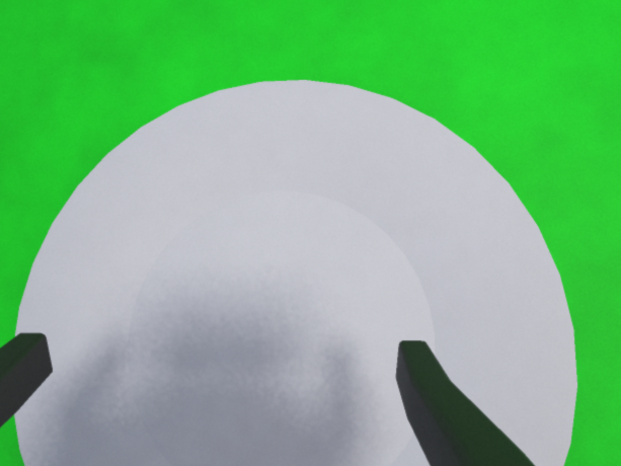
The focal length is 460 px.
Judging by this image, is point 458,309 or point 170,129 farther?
point 170,129

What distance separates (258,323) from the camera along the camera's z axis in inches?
8.36

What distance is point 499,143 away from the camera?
0.712 ft

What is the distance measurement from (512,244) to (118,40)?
0.235m

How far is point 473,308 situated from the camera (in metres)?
0.195

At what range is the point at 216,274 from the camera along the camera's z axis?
220 millimetres

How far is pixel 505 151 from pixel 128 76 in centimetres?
20.2

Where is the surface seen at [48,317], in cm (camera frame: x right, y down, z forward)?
(-12.6, 4.1, 21.9)

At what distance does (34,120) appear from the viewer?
0.257m

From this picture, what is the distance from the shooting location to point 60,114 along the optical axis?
255 mm

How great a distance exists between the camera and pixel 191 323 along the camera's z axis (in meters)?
0.217

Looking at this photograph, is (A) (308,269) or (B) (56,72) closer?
(A) (308,269)

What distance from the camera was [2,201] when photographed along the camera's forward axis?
24.9 centimetres

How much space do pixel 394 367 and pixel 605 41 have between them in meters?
0.183

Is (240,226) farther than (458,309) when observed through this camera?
Yes

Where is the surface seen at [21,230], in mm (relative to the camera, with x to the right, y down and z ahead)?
(-155, -1, 244)

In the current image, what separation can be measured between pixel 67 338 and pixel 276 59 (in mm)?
175

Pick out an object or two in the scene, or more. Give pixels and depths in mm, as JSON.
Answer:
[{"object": "plate", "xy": [288, 296], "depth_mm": 213}]
